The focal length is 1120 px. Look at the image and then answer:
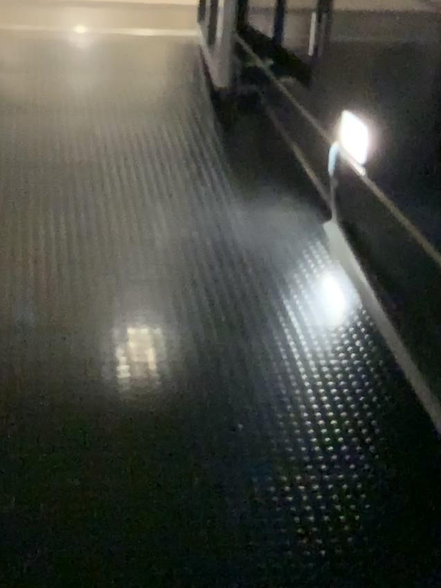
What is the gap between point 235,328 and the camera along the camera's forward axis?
313 centimetres

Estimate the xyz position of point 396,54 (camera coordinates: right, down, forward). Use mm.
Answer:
(559, -762, 3514)

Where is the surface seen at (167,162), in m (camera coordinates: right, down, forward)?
(-0.20, -0.51, 4.28)

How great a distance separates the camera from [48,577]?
218 centimetres

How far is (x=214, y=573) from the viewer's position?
224 cm

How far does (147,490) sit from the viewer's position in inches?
96.9

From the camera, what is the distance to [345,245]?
3.66 m

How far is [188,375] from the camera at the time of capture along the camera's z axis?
2896mm

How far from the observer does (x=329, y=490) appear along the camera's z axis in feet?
8.25

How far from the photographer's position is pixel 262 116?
4.84m

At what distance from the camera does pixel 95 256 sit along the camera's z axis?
11.4ft

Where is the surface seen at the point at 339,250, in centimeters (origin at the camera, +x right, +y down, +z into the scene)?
(39, -14, 362)
